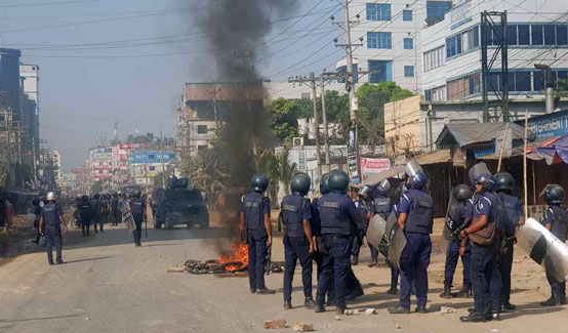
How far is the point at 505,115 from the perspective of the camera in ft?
95.8

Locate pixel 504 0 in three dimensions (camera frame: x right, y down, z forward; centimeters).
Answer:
(1536, -1155, 5020)

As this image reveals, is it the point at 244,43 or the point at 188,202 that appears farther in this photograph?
the point at 188,202

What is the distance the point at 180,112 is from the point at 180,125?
52.6ft

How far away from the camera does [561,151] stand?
1818 centimetres

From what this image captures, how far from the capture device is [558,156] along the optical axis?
18.9 m

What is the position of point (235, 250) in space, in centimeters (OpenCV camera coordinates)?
(-102, 176, 1525)

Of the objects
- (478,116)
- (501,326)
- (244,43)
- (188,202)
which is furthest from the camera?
(478,116)

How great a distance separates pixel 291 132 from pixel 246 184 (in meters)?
44.9

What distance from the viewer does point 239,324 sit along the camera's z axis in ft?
29.5

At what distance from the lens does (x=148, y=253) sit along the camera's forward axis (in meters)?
20.6

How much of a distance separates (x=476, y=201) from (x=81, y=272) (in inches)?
404

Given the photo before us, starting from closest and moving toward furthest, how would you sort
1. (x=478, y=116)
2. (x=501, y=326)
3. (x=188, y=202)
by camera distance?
1. (x=501, y=326)
2. (x=188, y=202)
3. (x=478, y=116)

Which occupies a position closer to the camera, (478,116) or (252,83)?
(252,83)

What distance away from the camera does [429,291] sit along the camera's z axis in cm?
1183

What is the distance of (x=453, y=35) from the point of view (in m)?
52.3

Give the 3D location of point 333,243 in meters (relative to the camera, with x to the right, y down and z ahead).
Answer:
(0.67, 1.04, 9.81)

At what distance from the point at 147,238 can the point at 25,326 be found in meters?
18.5

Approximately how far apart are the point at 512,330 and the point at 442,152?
21392mm

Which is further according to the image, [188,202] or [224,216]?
[188,202]

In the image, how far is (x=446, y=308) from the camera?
9502mm

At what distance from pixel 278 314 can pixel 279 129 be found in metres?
53.0

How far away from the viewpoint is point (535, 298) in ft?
35.1
